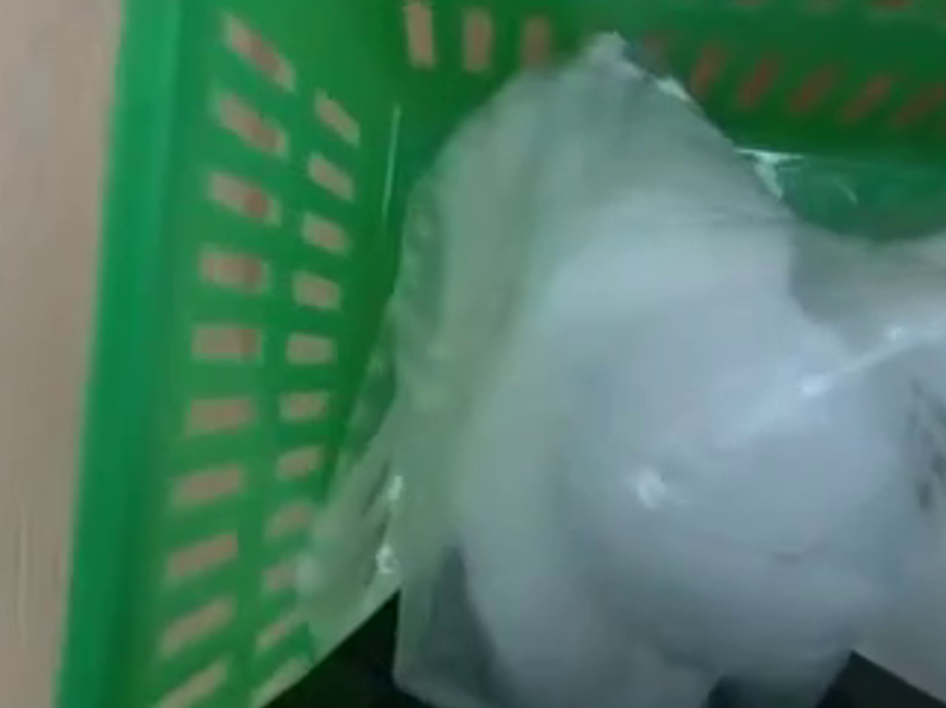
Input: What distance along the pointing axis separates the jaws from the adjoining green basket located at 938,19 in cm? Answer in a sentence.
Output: Along the gripper's pointing direction, the adjoining green basket lies ahead of the fingertips by 0.7 cm.
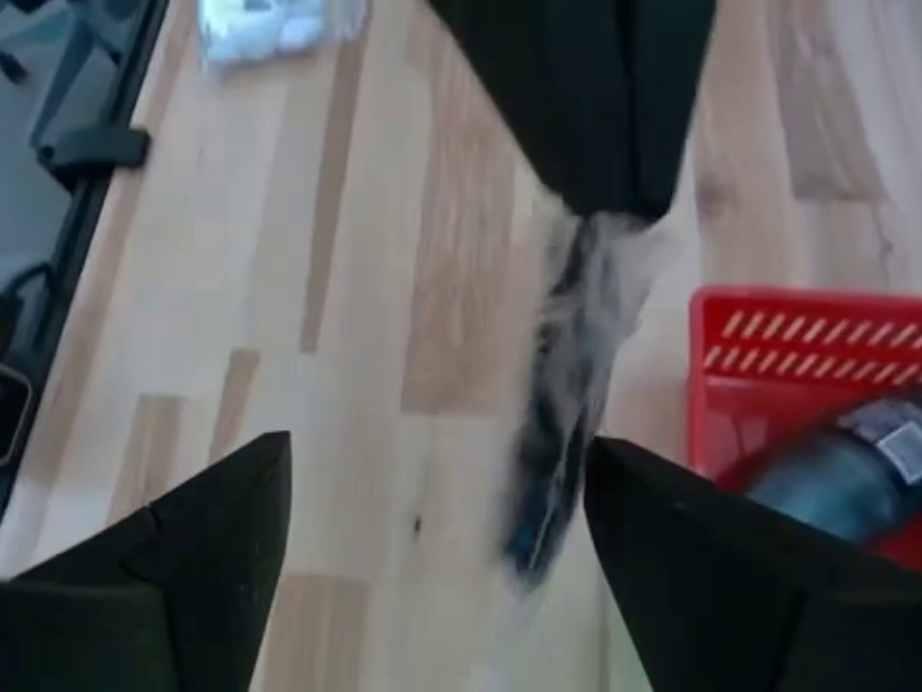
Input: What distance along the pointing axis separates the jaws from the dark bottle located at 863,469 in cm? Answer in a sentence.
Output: Along the gripper's pointing direction, the dark bottle located at 863,469 lies ahead of the fingertips by 8.5 cm.
